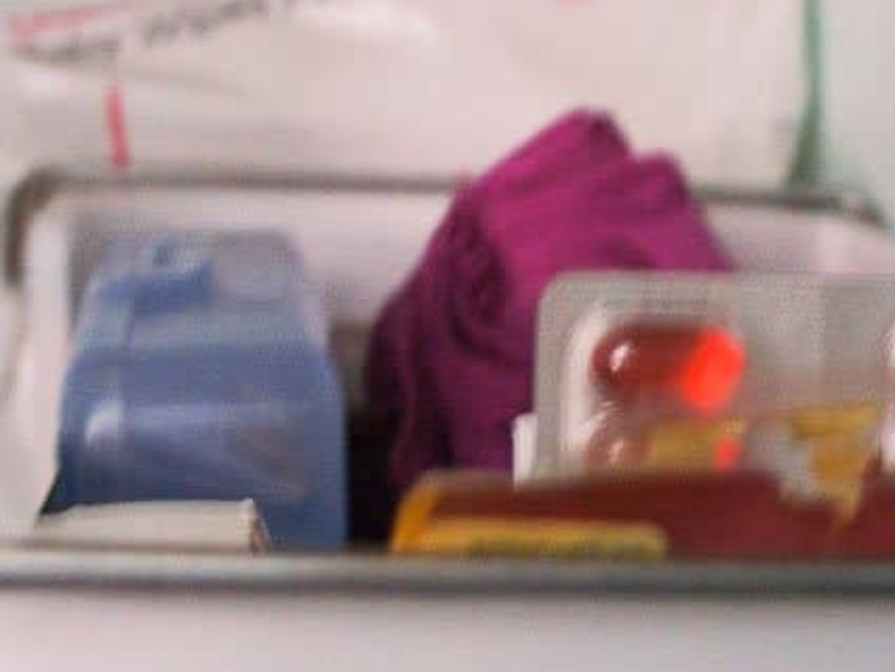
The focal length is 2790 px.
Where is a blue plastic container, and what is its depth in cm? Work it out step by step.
Position in the image: (207, 384)
Edges: (110, 249), (325, 544)
Span in the image = √((325 - 110)² + (544 - 249)²) = 365 px
Actual span ≈ 5.8 cm
Depth = focal length · actual span / span in the image = 2790 · 5.8 / 365 = 44.3 cm
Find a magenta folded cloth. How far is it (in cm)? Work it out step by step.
Position in the image: (506, 277)
Edges: (392, 487), (632, 154)
Span in the image = √((632 - 392)² + (487 - 154)²) = 410 px
Actual span ≈ 7.8 cm
Depth = focal length · actual span / span in the image = 2790 · 7.8 / 410 = 53.1 cm
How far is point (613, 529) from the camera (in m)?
0.335
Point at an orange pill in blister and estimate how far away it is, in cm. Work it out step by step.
Position in the image: (670, 365)
Edges: (590, 361), (744, 367)
Span in the image = √((744 - 590)² + (367 - 361)²) = 154 px
Actual span ≈ 2.1 cm
Depth = focal length · actual span / span in the image = 2790 · 2.1 / 154 = 38.0 cm
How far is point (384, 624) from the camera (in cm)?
32.6
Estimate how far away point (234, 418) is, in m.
0.436
